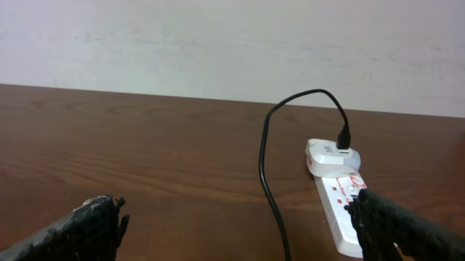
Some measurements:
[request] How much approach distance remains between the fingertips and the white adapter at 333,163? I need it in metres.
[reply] About 0.210 metres along the axis.
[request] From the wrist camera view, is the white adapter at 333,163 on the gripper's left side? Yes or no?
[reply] no
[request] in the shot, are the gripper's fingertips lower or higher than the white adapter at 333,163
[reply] In the shot, the gripper's fingertips appear lower than the white adapter at 333,163.
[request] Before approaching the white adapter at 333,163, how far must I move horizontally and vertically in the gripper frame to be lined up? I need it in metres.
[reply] Move the gripper 0.143 metres right and 0.109 metres down.
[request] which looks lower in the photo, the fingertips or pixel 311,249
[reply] Pixel 311,249 is lower in the photo.
